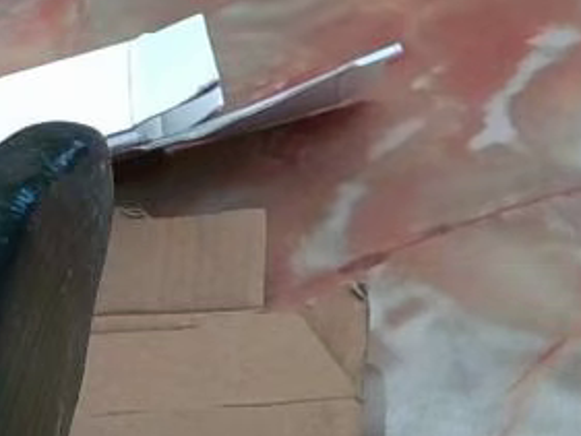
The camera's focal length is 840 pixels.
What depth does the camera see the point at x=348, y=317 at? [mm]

The point at x=348, y=317 is at a depth of 183 millimetres.

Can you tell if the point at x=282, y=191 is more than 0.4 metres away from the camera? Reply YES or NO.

NO

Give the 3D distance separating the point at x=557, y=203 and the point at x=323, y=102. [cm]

The direct distance between the point at x=557, y=203 and the point at x=323, y=102 works out to 7.6 centimetres.

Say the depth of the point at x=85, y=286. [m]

The point at x=85, y=286 sits 0.093 metres from the camera.

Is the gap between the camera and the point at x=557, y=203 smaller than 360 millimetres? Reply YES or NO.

YES

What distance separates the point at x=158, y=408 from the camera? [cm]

The point at x=158, y=408 has a depth from the camera of 16.9 centimetres.

